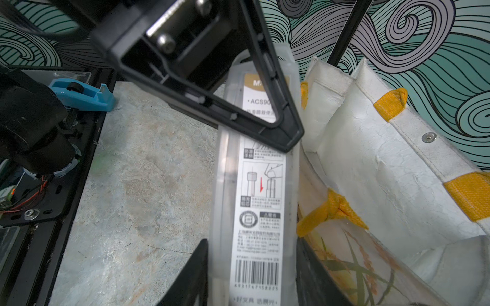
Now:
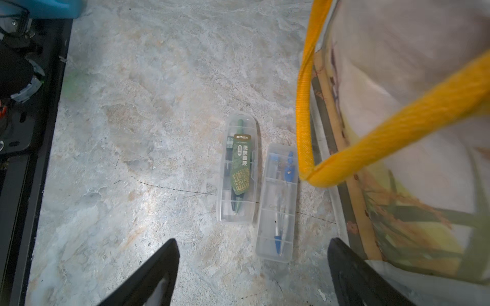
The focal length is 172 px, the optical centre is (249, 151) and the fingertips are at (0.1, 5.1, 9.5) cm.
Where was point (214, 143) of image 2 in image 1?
[208, 212]
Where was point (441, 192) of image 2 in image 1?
[340, 251]
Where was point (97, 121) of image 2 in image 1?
[117, 193]
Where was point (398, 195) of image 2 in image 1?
[327, 253]
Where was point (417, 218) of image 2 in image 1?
[337, 268]
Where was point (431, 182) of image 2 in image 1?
[335, 245]
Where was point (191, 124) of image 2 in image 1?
[191, 196]
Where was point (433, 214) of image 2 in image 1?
[342, 264]
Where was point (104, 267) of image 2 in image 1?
out of view
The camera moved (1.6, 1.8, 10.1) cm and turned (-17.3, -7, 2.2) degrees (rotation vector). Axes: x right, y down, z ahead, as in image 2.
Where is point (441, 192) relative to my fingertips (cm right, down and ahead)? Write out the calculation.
In image 1: (340, 251)
Lens distortion: small
Without the rotation = (340, 251) rotated by (17.3, 7, -2.2) degrees = (359, 191)
Parallax in x = 359 - 441 = -82 px
Pixels from centre = 359 - 249 = 110 px
Depth = (focal length * move right - pixels from centre * move ahead) / parallax = (172 * 1.6 - 110 * 10.1) / (-82) = (275.2 - 1111) / (-82) = -835.8 / (-82) = 10.2 cm
Right of the camera = (x - centre x) * depth / focal length = (441 - 249) * 10.2 / 172 = 11.4 cm
Down from the camera = (y - centre y) * depth / focal length = (192 - 151) * 10.2 / 172 = 2.4 cm
From the fingertips = (right, down, depth) - fingertips = (11.4, 2.4, 10.2) - (0.1, 5.1, 9.5) = (11.3, -2.7, 0.7) cm
If I closed now, would that point be between the fingertips? no
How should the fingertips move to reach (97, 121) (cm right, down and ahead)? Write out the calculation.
In image 1: (117, 193)
Lens distortion: small
Without the rotation = (117, 193) rotated by (17.3, 7, -2.2) degrees = (151, 143)
Parallax in x = 151 - 97 = 54 px
Pixels from centre = 151 - 249 = -98 px
Depth = (focal length * move right - pixels from centre * move ahead) / parallax = (172 * 1.6 - (-98) * 10.1) / 54 = (275.2 - (-989.8)) / 54 = 1265 / 54 = 23.4 cm
Right of the camera ≈ -20.8 cm
Down from the camera ≈ -3.8 cm
From the fingertips = (right, down, depth) - fingertips = (-20.8, -3.8, 23.4) - (0.1, 5.1, 9.5) = (-20.9, -8.9, 13.9) cm
If I closed now, would that point be between the fingertips? no
